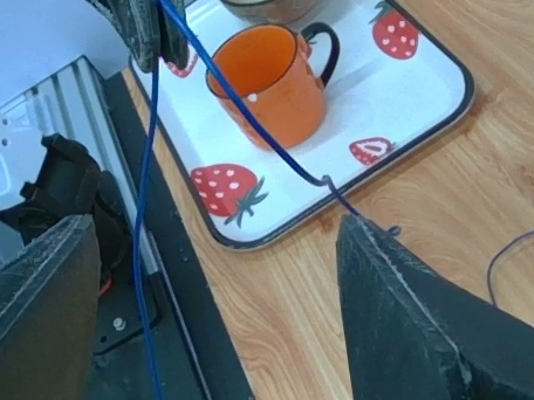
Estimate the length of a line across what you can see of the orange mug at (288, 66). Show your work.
Physical size ≈ 10.3 cm
Opposite edges: (256, 26), (325, 113)
Size in the image = √((325 - 256)² + (113 - 26)²) = 111 px
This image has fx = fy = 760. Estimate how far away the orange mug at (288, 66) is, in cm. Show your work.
Depth = focal length × physical size / size in the image = 760 × 10.3 / 111 = 70.5 cm
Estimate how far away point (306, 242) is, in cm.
64.3
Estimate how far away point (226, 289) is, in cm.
65.1
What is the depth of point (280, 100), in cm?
65.8
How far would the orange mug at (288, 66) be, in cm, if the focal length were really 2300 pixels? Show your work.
Depth = focal length × physical size / size in the image = 2300 × 10.3 / 111 = 213.4 cm
